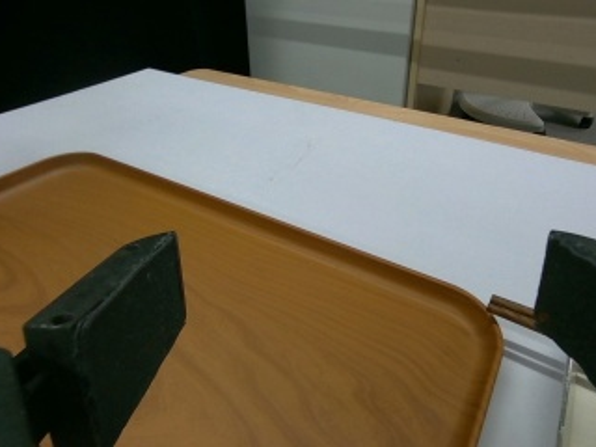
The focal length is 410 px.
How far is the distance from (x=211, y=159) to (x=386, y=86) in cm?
123.0

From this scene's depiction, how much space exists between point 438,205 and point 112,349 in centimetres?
27.3

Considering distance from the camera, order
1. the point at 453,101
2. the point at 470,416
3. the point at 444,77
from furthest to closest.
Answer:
1. the point at 453,101
2. the point at 444,77
3. the point at 470,416

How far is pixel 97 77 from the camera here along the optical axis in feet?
4.046

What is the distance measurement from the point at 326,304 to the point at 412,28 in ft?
4.430

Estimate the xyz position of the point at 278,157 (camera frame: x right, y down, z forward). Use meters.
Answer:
(-0.017, -0.061, 0.376)

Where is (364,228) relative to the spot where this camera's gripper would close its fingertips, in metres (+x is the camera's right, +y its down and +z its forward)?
(0.031, -0.005, 0.171)

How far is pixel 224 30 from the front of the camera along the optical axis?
1472 mm

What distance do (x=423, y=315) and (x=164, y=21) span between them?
142.0 cm

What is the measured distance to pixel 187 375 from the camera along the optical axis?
193mm

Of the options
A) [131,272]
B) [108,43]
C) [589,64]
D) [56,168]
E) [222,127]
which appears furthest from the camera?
[108,43]

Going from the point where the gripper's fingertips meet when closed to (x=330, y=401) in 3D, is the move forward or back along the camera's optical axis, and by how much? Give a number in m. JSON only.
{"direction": "forward", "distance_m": 0.066}

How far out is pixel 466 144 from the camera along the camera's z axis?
0.382 metres

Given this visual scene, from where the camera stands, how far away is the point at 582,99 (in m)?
1.141

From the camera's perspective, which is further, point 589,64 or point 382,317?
point 589,64

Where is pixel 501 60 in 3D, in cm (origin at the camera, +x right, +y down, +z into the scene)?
(63.7, -51.0, 121.6)

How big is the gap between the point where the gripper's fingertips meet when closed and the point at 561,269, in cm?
4.9

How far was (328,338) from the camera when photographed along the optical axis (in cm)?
20.5

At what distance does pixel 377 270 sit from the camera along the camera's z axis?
0.777 feet

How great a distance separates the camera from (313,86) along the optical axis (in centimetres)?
164.4

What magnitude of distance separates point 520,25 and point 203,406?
135.7cm

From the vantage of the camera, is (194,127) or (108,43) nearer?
(194,127)

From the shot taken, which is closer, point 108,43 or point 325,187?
point 325,187

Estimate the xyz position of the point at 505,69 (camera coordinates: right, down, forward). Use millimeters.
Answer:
(655, -485, 1226)

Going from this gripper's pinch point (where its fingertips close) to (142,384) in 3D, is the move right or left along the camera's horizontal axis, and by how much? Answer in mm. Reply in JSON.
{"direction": "left", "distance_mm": 45}

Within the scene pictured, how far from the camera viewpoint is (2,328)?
0.726 ft

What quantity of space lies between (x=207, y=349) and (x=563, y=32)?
1328mm
